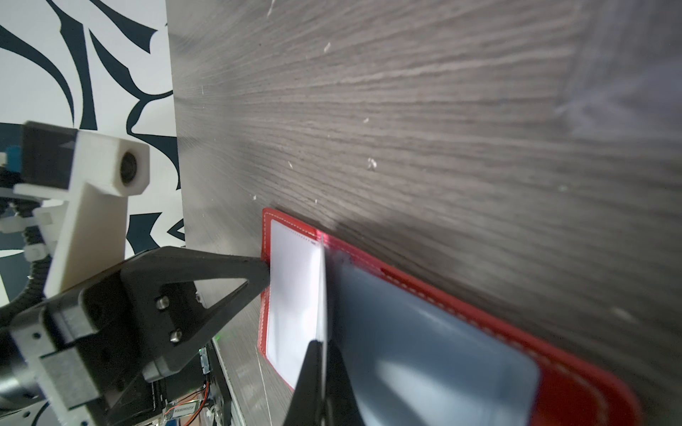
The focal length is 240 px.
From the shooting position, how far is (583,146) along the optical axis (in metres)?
0.046

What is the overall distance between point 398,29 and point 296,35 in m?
0.063

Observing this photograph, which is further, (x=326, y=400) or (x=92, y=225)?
(x=92, y=225)

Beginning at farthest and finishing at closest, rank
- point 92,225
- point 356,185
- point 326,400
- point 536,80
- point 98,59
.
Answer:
point 98,59
point 92,225
point 356,185
point 326,400
point 536,80

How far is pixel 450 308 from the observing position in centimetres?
6.9

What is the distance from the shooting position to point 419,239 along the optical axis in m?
0.076

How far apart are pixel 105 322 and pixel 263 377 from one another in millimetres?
140

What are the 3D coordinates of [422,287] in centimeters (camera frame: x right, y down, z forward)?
(3.0, 2.2, 7.6)

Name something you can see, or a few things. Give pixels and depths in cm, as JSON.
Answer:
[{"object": "black credit card", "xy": [323, 291], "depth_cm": 11.0}]

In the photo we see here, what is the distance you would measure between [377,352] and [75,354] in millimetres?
133

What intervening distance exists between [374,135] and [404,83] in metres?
0.018

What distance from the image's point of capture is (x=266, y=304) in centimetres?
16.7

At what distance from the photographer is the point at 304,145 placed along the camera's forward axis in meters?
0.120

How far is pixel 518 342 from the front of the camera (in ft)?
0.188

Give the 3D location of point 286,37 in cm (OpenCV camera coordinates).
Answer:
(-2.1, -8.6, 12.3)

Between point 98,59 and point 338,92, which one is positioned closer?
point 338,92

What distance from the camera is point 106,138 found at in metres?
0.126

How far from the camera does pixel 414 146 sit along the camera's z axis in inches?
2.90
